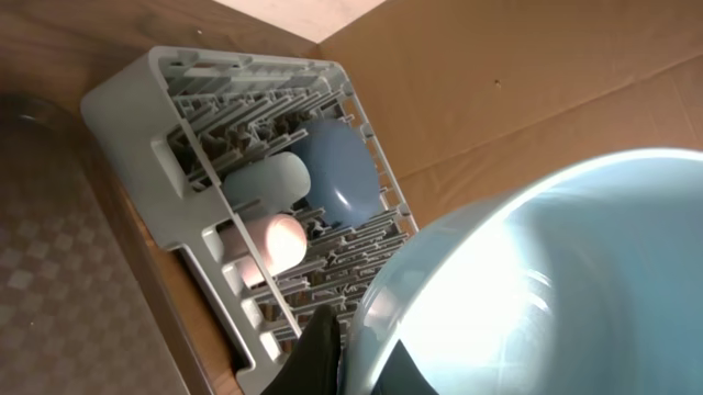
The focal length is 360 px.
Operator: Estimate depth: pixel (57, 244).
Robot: 28.2 cm
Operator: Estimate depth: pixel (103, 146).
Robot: 33.8 cm
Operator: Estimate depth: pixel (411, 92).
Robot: 86.7 cm
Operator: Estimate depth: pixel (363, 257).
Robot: 66.7 cm
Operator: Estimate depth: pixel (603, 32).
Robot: 69.8 cm
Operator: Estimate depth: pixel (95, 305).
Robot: 29.0 cm
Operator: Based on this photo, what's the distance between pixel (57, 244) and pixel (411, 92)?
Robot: 75.4 cm
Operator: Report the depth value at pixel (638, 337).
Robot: 11.7 cm
